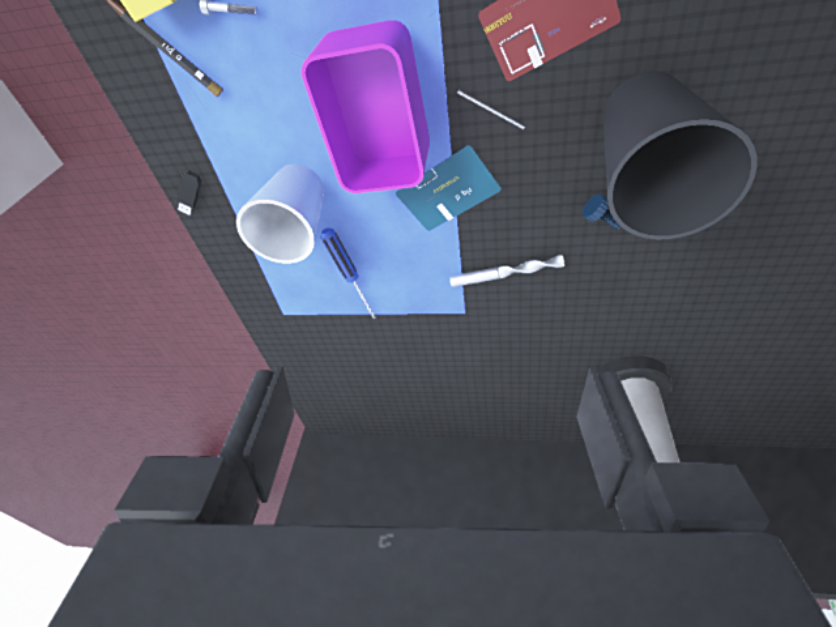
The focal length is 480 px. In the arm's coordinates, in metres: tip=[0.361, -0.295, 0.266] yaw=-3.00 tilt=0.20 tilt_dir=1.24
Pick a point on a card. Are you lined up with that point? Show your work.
Card: at (542, 29)
Spot straight below the gripper: (474, 29)
Gap right in the image ≈ 0.049 m
Gap up in the image ≈ 0.001 m
Image right, in the arm's axes = (cos(yaw), sin(yaw)) = (cos(-3.00), sin(-3.00)) = (-0.990, -0.141)
Image up, in the arm's axes = (-sin(yaw), cos(yaw)) = (0.141, -0.990)
Move = gap right × image right + gap up × image up = 0.049 × (-0.990, -0.141) + 0.001 × (0.141, -0.990) = (-0.048, -0.008) m
Target = tip + move = (0.361, -0.295) + (-0.048, -0.008) = (0.313, -0.303) m
Length of the move = √((-0.048)² + (-0.008)²) = 0.049 m
Lined up (within 0.02 m)? 0.049 ≥ 0.02, so no
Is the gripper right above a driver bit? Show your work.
Driver bit: at (490, 109)
Spot straight below the gripper: (474, 29)
Gap right in the image ≈ 0.016 m
Gap up in the image ≈ -0.056 m
Image right, in the arm's axes = (cos(yaw), sin(yaw)) = (cos(-3.00), sin(-3.00)) = (-0.990, -0.141)
Image up, in the arm's axes = (-sin(yaw), cos(yaw)) = (0.141, -0.990)
Move = gap right × image right + gap up × image up = 0.016 × (-0.990, -0.141) + (-0.056) × (0.141, -0.990) = (-0.024, 0.053) m
Target = tip + move = (0.361, -0.295) + (-0.024, 0.053) = (0.337, -0.242) m
Length of the move = √((-0.024)² + 0.053²) = 0.058 m
Lined up (within 0.02 m)? 0.058 ≥ 0.02, so no
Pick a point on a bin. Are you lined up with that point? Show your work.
Bin: at (370, 106)
Spot straight below the gripper: (474, 29)
Gap right in the image ≈ -0.082 m
Gap up in the image ≈ -0.056 m
Image right, in the arm's axes = (cos(yaw), sin(yaw)) = (cos(-3.00), sin(-3.00)) = (-0.990, -0.141)
Image up, in the arm's axes = (-sin(yaw), cos(yaw)) = (0.141, -0.990)
Move = gap right × image right + gap up × image up = -0.082 × (-0.990, -0.141) + (-0.056) × (0.141, -0.990) = (0.073, 0.067) m
Target = tip + move = (0.361, -0.295) + (0.073, 0.067) = (0.434, -0.228) m
Length of the move = √(0.073² + 0.067²) = 0.099 m
Lined up (within 0.02 m)? 0.099 ≥ 0.02, so no
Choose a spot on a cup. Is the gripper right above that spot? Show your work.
Cup: at (674, 162)
Spot straight below the gripper: (474, 29)
Gap right in the image ≈ 0.158 m
Gap up in the image ≈ -0.077 m
Image right, in the arm's axes = (cos(yaw), sin(yaw)) = (cos(-3.00), sin(-3.00)) = (-0.990, -0.141)
Image up, in the arm's axes = (-sin(yaw), cos(yaw)) = (0.141, -0.990)
Move = gap right × image right + gap up × image up = 0.158 × (-0.990, -0.141) + (-0.077) × (0.141, -0.990) = (-0.167, 0.054) m
Target = tip + move = (0.361, -0.295) + (-0.167, 0.054) = (0.194, -0.241) m
Length of the move = √((-0.167)² + 0.054²) = 0.176 m
Lined up (within 0.02 m)? 0.176 ≥ 0.02, so no
